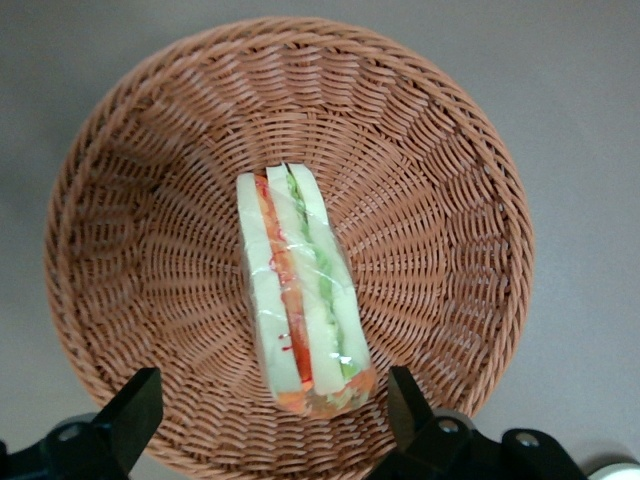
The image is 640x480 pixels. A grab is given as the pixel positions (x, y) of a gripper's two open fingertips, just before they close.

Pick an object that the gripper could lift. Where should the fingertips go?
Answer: [[249, 351], [379, 303]]

